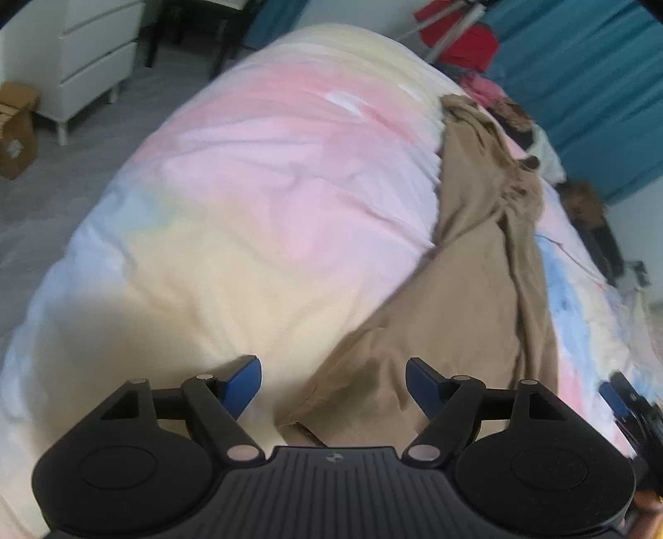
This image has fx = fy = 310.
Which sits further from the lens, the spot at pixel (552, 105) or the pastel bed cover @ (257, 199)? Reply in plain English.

I'd go with the spot at pixel (552, 105).

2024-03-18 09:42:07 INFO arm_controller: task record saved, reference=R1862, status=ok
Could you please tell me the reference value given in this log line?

The reference value is R1862.

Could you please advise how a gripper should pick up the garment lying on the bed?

Pinch a fold and lift gently.

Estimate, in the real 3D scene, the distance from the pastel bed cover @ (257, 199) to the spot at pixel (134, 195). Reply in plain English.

Roughly 8.7 cm.

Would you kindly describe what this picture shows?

A brown garment lies on a rumpled, pastel-coloured bed cover in a bedroom, with a black gripper in the foreground and white drawers and a cardboard box on the grey floor behind.

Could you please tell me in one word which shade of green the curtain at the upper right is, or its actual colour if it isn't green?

Blue

